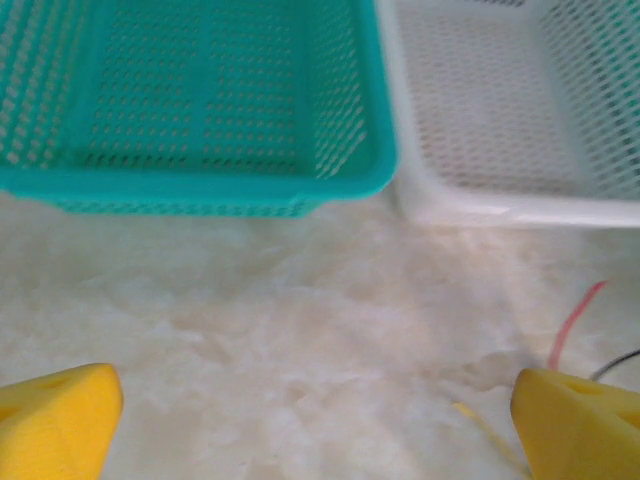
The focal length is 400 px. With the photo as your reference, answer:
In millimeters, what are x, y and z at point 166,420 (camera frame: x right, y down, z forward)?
(-94, 114, 251)

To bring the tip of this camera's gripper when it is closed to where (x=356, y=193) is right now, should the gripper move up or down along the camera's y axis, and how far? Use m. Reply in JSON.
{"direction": "up", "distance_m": 0.061}

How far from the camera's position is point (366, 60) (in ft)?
0.842

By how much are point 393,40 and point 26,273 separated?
30.2cm

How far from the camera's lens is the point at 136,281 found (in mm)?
282

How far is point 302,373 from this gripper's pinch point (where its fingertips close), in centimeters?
19.0

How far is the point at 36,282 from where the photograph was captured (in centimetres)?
27.1

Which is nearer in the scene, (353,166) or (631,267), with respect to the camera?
(353,166)

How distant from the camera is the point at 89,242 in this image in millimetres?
287

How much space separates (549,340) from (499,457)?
102 millimetres

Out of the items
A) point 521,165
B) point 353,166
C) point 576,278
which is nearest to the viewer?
point 353,166

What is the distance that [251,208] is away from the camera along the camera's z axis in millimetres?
288

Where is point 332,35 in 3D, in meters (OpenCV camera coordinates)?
(0.016, -0.170, 0.320)

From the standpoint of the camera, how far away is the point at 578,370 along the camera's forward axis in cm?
30.8

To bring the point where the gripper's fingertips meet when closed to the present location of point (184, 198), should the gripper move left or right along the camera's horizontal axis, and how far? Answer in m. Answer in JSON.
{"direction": "left", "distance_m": 0.067}

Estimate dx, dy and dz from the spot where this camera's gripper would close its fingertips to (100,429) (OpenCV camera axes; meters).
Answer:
(-0.049, 0.007, -0.007)

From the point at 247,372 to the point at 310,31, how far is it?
12.43 inches

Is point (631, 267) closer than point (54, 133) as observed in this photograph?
No

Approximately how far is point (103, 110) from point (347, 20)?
21.1 centimetres

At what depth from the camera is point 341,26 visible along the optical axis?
302mm

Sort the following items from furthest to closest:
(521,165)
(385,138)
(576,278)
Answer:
(521,165)
(576,278)
(385,138)

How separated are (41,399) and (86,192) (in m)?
0.148

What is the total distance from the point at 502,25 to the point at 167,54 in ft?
1.216

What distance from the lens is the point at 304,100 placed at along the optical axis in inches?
14.18

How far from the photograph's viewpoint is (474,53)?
422mm

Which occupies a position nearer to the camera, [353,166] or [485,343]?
[353,166]

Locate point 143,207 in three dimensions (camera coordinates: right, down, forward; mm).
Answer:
(-120, -25, 276)
